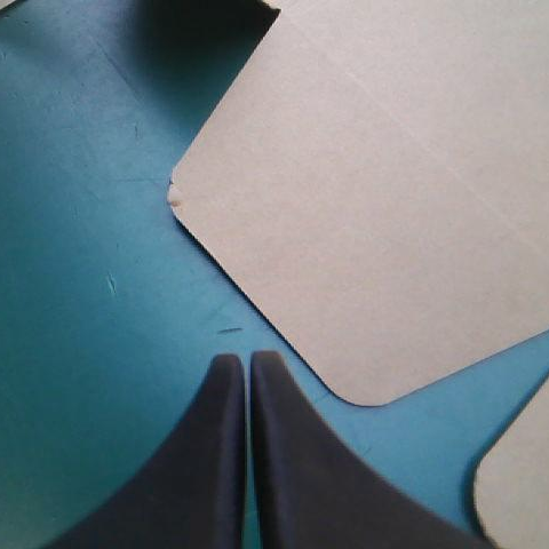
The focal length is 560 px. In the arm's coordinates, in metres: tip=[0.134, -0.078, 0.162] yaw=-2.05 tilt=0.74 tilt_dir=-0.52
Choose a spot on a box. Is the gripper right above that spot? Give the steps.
Box: pixel (392, 206)
Where the gripper would land: (239, 427)
Error right in the image ≈ 0.066 m
Error up in the image ≈ 0.085 m
Image right, in the arm's axes = (cos(yaw), sin(yaw)) = (cos(-2.05), sin(-2.05)) = (-0.461, -0.887)
Image up, in the arm's axes = (-sin(yaw), cos(yaw)) = (0.887, -0.461)
Move = error right × image right + error up × image up = 0.066 × (-0.461, -0.887) + 0.085 × (0.887, -0.461) = (0.045, -0.098) m
New position = tip + move = (0.134, -0.078) + (0.045, -0.098) = (0.179, -0.176) m
Length of the move = √(0.045² + (-0.098)²) = 0.108 m
Lined up (within 0.02 m)? 0.108 ≥ 0.02, so no
